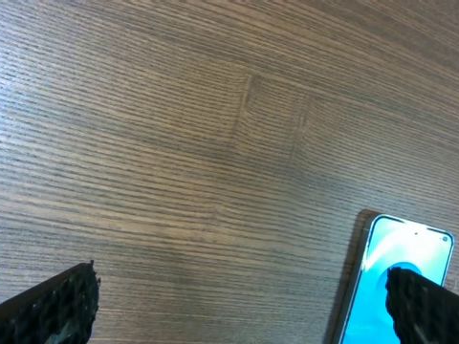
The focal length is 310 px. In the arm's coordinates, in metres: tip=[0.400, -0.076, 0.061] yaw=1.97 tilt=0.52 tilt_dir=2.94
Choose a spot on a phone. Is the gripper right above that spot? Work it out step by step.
Phone: at (407, 245)
Spot straight below the gripper: (204, 230)
Offset right in the image ≈ 0.131 m
Offset up in the image ≈ -0.016 m
Image right, in the arm's axes = (cos(yaw), sin(yaw)) = (cos(1.97), sin(1.97)) = (-0.389, 0.921)
Image up, in the arm's axes = (-sin(yaw), cos(yaw)) = (-0.921, -0.389)
Move = offset right × image right + offset up × image up = 0.131 × (-0.389, 0.921) + (-0.016) × (-0.921, -0.389) = (-0.036, 0.127) m
Target = tip + move = (0.400, -0.076) + (-0.036, 0.127) = (0.364, 0.051) m
Distance to move = √((-0.036)² + 0.127²) = 0.132 m
Lined up (within 0.02 m)? 0.132 ≥ 0.02, so no
